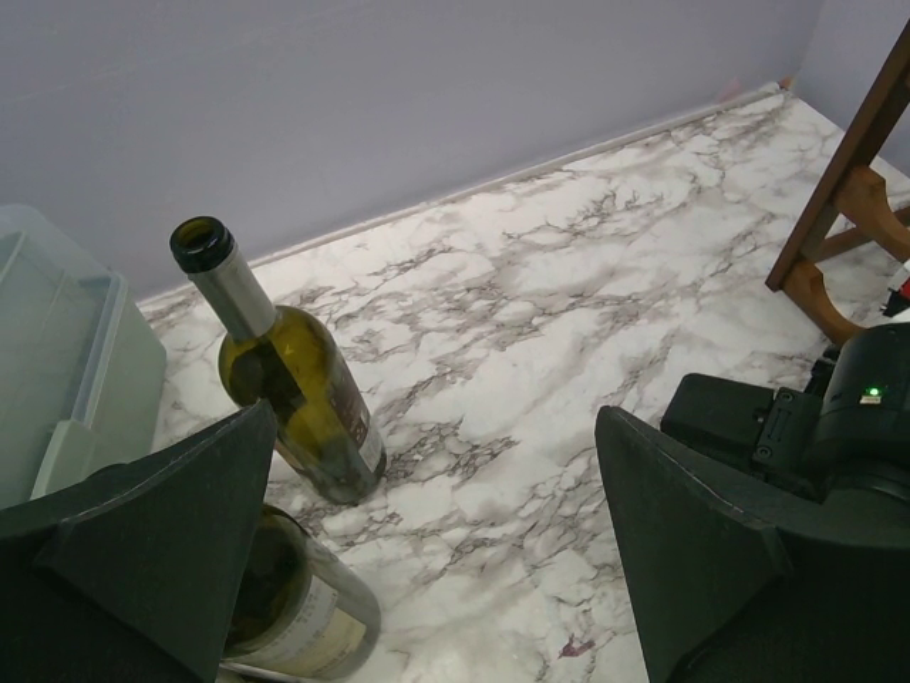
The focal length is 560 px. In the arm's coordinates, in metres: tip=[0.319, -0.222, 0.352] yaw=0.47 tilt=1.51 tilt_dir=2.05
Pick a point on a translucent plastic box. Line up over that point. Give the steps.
Translucent plastic box: at (80, 352)
Spot straight below the gripper: (484, 637)
Error right in the image ≈ -0.319 m
Error up in the image ≈ 0.191 m
Image right, in the arm's axes = (cos(yaw), sin(yaw)) = (cos(0.47), sin(0.47)) = (0.892, 0.453)
Image up, in the arm's axes = (-sin(yaw), cos(yaw)) = (-0.453, 0.892)
Move = error right × image right + error up × image up = -0.319 × (0.892, 0.453) + 0.191 × (-0.453, 0.892) = (-0.371, 0.026) m
Goal = tip + move = (0.319, -0.222) + (-0.371, 0.026) = (-0.052, -0.196) m
Distance to move = √((-0.371)² + 0.026²) = 0.372 m
Lined up before the move (within 0.02 m)? 0.372 ≥ 0.02, so no
